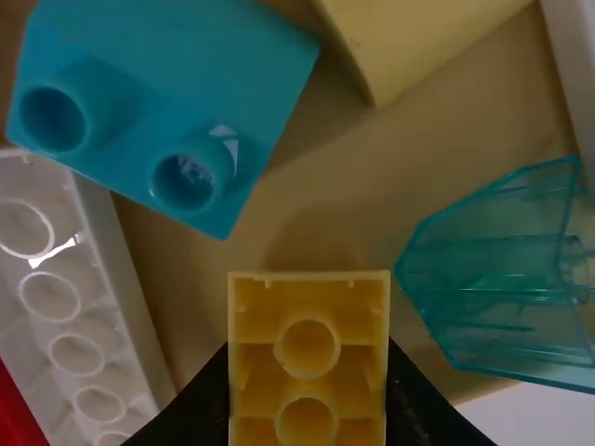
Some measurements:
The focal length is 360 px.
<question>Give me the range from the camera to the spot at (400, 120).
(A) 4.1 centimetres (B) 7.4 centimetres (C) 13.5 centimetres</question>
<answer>(B) 7.4 centimetres</answer>
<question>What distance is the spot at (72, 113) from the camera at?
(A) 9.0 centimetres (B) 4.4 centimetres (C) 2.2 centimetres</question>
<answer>(B) 4.4 centimetres</answer>
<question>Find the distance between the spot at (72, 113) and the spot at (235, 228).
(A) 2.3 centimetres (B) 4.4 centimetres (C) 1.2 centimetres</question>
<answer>(B) 4.4 centimetres</answer>
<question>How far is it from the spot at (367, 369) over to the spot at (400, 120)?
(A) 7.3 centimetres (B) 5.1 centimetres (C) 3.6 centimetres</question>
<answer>(B) 5.1 centimetres</answer>
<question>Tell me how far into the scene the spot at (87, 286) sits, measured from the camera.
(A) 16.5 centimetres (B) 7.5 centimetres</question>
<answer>(B) 7.5 centimetres</answer>
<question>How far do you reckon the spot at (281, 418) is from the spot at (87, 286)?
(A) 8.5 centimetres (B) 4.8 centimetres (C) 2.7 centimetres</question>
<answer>(B) 4.8 centimetres</answer>
